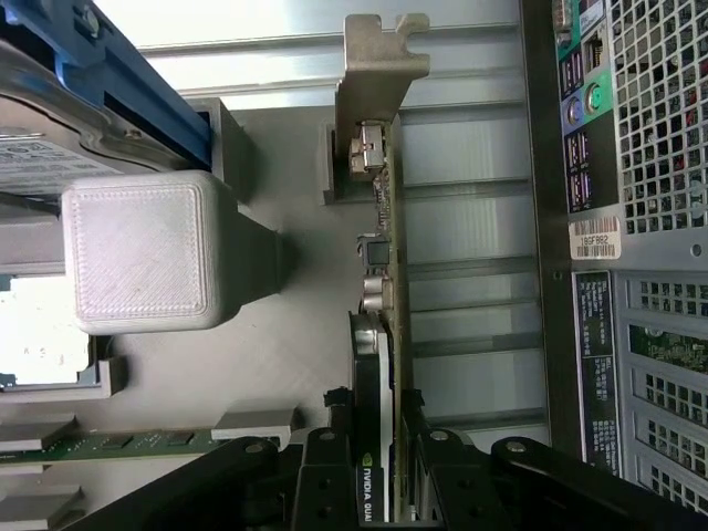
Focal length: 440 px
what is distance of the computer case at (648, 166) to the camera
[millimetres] 152 millimetres.
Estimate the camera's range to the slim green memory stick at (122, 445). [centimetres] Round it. 20 centimetres.
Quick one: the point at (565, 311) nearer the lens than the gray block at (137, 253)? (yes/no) No.
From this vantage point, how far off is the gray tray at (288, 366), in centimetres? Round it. 22 centimetres.
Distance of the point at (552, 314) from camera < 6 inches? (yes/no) No.
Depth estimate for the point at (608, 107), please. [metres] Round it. 0.17 metres.
